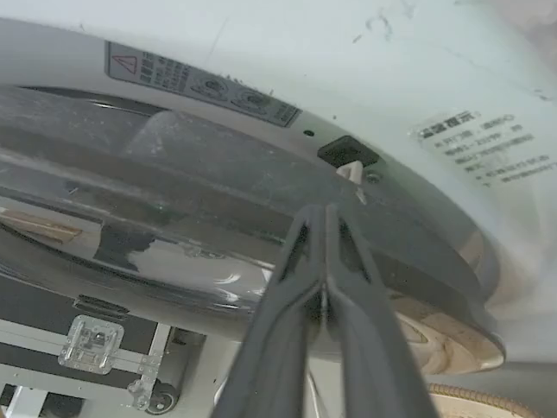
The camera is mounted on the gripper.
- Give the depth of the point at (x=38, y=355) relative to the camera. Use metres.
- I'd estimate 0.982m.
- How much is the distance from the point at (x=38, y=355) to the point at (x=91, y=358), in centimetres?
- Close to 11.0cm.
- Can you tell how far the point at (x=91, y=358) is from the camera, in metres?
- The point at (x=91, y=358) sits about 1.038m away.
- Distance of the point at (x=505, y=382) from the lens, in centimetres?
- 56.0cm or so.
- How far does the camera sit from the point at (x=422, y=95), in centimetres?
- Looks like 11.5cm.
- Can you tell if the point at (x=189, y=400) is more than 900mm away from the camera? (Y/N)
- Y.
